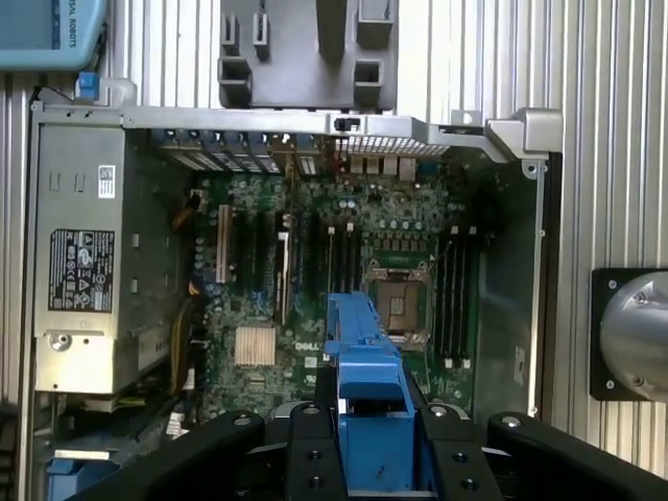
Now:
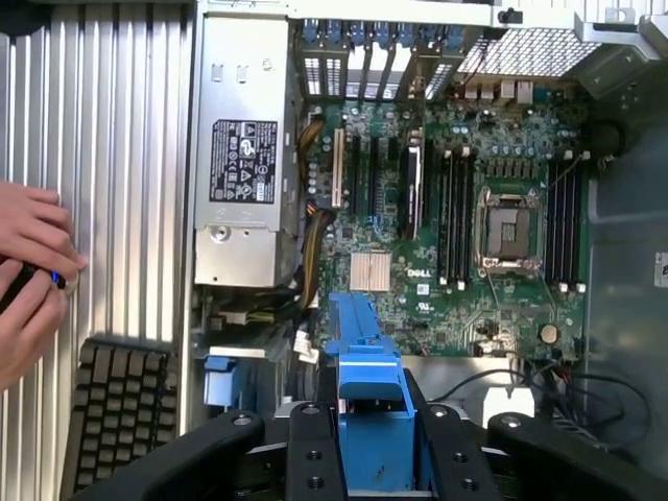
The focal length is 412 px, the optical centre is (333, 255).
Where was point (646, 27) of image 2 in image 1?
[490, 132]
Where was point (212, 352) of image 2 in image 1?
[57, 455]
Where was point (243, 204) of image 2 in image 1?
[82, 312]
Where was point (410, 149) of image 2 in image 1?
[280, 235]
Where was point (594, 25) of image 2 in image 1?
[440, 127]
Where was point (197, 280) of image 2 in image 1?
[37, 387]
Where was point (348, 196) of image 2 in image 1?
[235, 270]
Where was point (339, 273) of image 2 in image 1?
[228, 346]
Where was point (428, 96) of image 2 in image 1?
[311, 172]
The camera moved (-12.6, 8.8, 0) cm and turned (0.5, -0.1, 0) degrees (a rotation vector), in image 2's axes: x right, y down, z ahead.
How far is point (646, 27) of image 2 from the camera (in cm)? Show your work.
Match in image 1: (490, 132)
Lens distortion: small
Without the rotation = (490, 132) rotated by (-0.5, 0.1, 0) degrees = (490, 136)
Disparity in x = 490 - 646 = -156 px
Pixels from centre = 490 - 333 = 157 px
Depth = (focal length · move right - pixels from centre · move ahead) / disparity = (412 · (-12.6) - 157 · 0) / (-156) = (-5191.2 - 0) / (-156) = -5191.2 / (-156) = 33.3 cm
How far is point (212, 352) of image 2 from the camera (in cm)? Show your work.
Match in image 1: (57, 455)
Lens distortion: small
Without the rotation = (57, 455) rotated by (-0.5, 0.1, 0) degrees = (57, 459)
Disparity in x = 57 - 212 = -155 px
Pixels from centre = 57 - 333 = -276 px
Depth = (focal length · move right - pixels from centre · move ahead) / disparity = (412 · (-12.6) - (-276) · 0) / (-155) = (-5191.2 - 0) / (-155) = -5191.2 / (-155) = 33.5 cm
